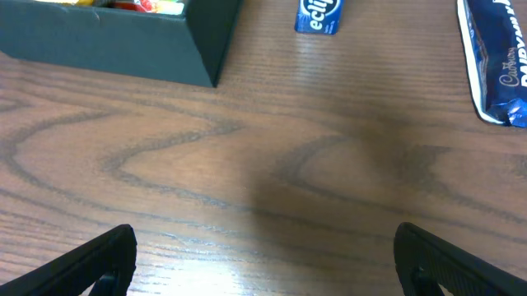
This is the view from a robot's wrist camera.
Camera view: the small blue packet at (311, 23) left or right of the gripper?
right

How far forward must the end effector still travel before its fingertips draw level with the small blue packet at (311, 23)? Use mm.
186 mm

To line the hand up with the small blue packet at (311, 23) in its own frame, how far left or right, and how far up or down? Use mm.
43 mm to the right; 73 mm up

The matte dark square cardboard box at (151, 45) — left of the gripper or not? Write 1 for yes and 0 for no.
1

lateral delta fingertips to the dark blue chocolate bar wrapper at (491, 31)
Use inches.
7.2 in to the right

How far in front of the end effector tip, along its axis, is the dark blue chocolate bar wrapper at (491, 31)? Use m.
0.161 m

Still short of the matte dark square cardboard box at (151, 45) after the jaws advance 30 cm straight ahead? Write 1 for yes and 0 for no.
0

